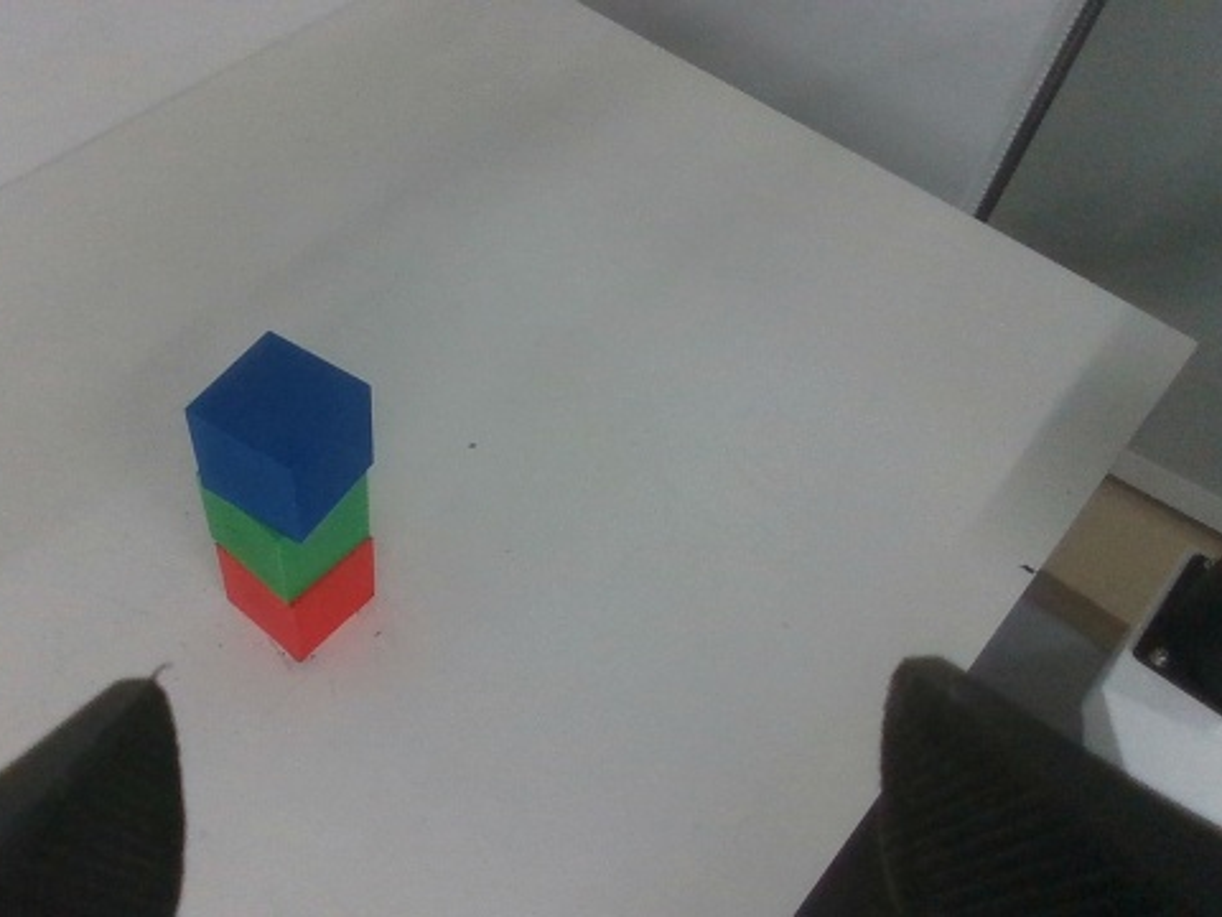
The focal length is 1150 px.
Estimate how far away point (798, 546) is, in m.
0.58
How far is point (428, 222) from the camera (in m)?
0.71
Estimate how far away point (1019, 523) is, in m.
0.60
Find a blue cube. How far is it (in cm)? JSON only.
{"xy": [278, 421], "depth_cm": 42.9}
